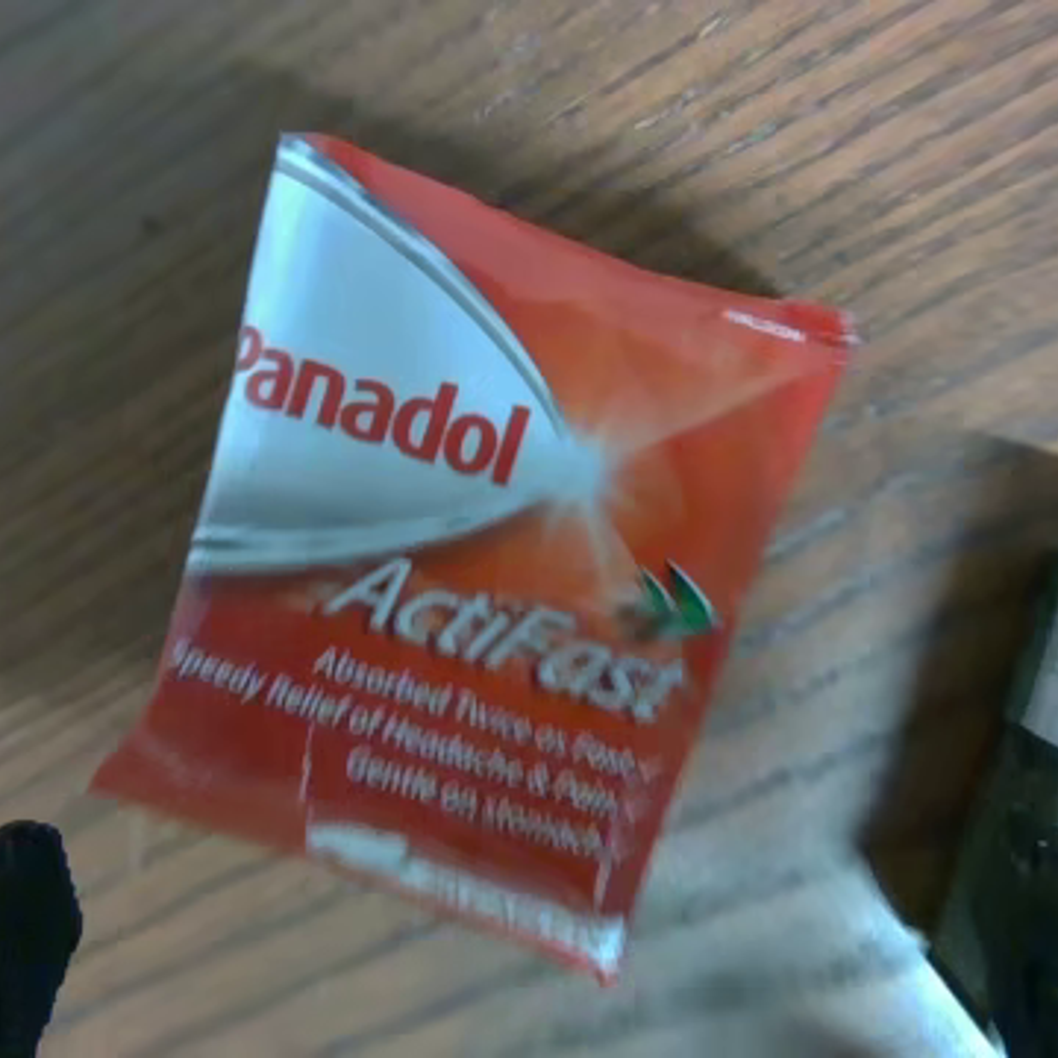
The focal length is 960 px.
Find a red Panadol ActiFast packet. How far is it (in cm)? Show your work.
Position in the image: (524, 412)
Edge pixels: (338, 866), (566, 239)
Span in pixels = √((566 − 338)² + (866 − 239)²) = 667 px
True span ≈ 8.0 cm
Depth = focal length × true span ÷ span in pixels = 960 × 8.0 ÷ 667 = 11.5 cm
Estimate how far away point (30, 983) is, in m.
0.089
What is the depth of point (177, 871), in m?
0.162
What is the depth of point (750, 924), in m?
0.150
